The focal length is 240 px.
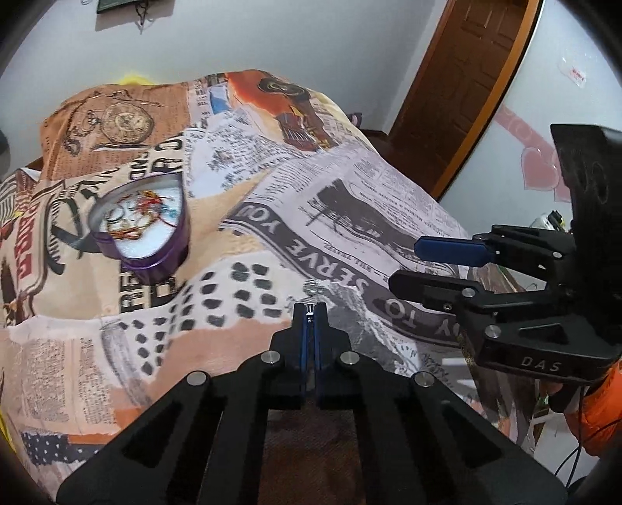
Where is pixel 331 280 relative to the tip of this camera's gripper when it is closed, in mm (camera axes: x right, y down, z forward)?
(13, -15, 32)

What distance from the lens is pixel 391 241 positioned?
0.722 feet

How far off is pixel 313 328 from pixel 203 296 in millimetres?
72

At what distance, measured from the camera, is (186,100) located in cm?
48.6

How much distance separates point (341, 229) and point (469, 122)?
5.923 feet

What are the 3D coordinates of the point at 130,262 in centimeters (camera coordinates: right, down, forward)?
(-13.2, 0.8, 13.7)

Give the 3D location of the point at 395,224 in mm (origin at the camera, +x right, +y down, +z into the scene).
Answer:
(94, -30, 257)

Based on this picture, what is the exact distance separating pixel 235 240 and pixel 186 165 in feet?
0.501

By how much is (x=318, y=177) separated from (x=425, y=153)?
1.873 metres

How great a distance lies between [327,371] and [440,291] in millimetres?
73

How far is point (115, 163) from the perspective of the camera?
296mm

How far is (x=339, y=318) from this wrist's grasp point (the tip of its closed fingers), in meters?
0.022

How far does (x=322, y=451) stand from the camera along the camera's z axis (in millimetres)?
82

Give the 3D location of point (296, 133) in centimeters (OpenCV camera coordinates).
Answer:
(-3.0, -22.5, 41.8)

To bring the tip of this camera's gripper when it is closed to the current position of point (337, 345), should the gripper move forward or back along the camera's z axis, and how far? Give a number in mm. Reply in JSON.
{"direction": "back", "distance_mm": 41}

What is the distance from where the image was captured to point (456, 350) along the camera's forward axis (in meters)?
0.121

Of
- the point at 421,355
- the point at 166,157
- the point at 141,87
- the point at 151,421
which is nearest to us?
the point at 151,421

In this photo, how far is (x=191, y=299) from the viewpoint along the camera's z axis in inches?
5.23

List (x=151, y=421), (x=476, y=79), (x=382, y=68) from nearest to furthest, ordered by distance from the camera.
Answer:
1. (x=151, y=421)
2. (x=476, y=79)
3. (x=382, y=68)

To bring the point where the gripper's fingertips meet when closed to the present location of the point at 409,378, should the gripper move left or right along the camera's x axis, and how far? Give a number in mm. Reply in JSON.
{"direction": "right", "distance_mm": 34}

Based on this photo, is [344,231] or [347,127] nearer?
[344,231]

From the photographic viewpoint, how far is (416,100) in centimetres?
159.9

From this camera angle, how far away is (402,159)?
1.924m

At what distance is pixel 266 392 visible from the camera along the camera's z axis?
0.219ft

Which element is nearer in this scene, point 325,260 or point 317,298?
point 317,298

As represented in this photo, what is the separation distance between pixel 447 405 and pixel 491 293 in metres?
0.066
